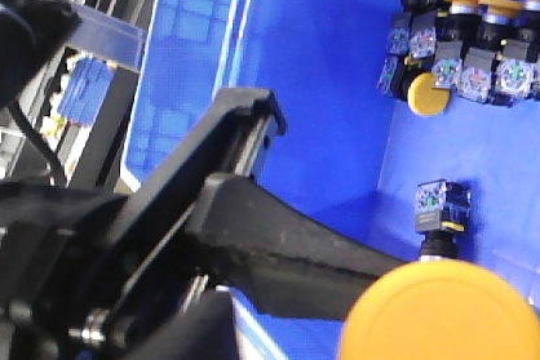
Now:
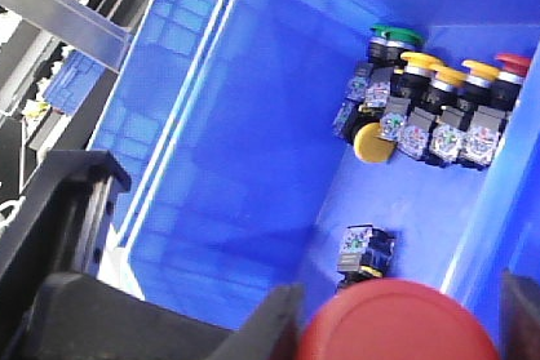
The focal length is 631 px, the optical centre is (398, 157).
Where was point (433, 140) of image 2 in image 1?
[498, 78]
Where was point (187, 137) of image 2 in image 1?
hidden
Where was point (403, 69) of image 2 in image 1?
[447, 10]
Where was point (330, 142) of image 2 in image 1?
[378, 102]
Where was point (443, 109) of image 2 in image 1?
[504, 43]
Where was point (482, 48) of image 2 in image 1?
out of view
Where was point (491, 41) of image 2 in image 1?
out of view
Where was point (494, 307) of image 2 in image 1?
out of view
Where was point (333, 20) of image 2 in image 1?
out of view
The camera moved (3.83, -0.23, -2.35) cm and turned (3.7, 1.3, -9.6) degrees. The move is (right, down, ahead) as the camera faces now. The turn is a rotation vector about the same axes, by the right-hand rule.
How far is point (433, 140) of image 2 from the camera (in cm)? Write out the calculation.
In image 1: (498, 78)
Lens distortion: small
Corrected for the turn = (498, 78) rotated by (-3.7, -1.3, 9.6) degrees = (491, 136)
Disparity in x = 491 - 433 = 58 px
Pixels from centre = 491 - 398 = 93 px
Depth = (focal length * move right - pixels from centre * move ahead) / disparity = (631 * 3.83 - 93 * (-2.35)) / 58 = (2416.73 - (-218.55)) / 58 = 2635.28 / 58 = 45.4 cm
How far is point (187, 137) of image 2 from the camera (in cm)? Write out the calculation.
In image 1: hidden, so can't triangulate
Depth by eye ~ 54.4 cm
